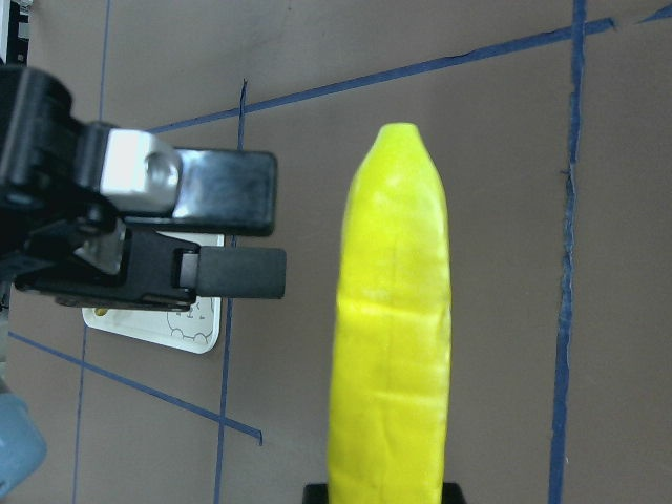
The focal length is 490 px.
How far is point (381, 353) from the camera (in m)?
0.12
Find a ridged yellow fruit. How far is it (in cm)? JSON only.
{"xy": [391, 375], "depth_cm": 12.1}
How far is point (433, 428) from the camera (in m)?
0.12
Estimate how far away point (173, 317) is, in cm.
69.0
